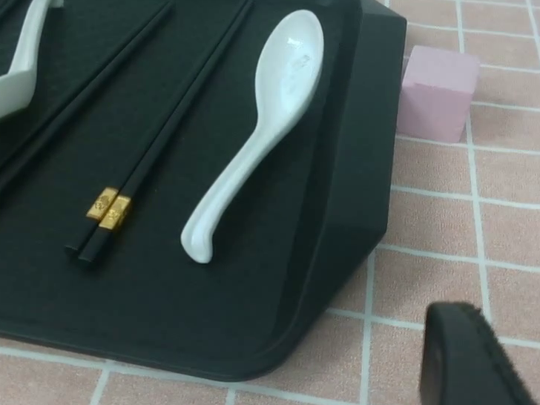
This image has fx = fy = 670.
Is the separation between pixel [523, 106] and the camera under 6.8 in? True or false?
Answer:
False
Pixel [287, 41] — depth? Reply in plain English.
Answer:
Looks like 15.1 in.
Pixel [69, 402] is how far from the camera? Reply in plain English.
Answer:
Maybe 10.2 in.
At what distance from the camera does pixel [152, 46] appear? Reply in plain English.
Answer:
Maybe 17.0 in.
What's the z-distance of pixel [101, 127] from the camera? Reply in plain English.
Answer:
Its depth is about 14.8 in.
